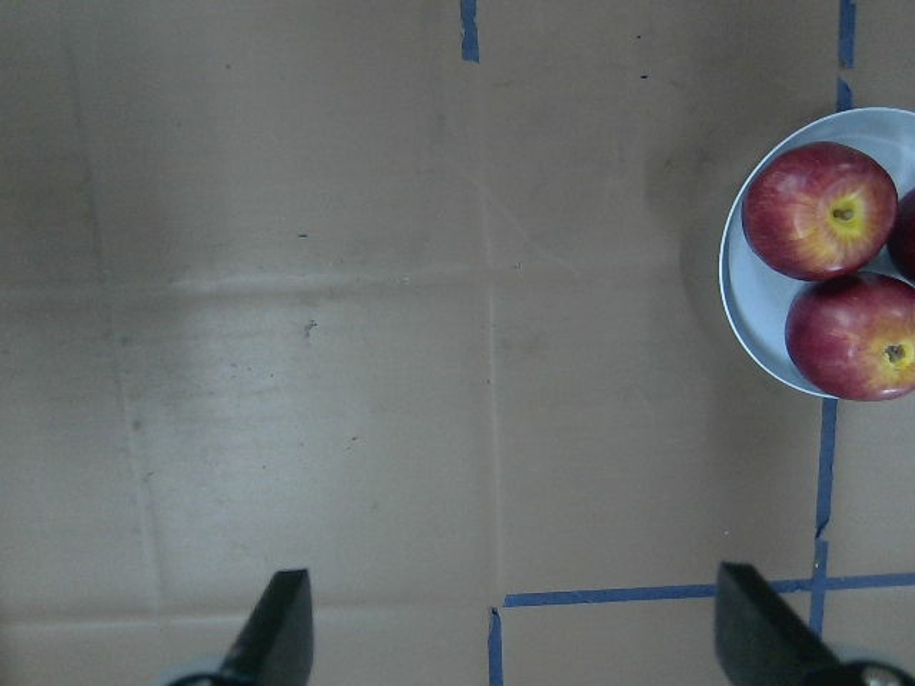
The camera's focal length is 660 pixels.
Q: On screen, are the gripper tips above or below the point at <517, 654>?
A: above
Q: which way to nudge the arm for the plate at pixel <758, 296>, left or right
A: right
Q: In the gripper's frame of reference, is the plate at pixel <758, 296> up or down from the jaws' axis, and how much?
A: up 6.1 centimetres
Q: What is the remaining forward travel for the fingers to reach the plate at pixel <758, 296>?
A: 28.3 centimetres
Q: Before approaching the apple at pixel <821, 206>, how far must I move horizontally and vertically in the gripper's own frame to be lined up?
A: right 18.3 centimetres / up 11.2 centimetres
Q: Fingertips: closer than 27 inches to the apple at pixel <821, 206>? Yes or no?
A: yes
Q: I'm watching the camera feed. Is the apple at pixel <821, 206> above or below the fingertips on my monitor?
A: above
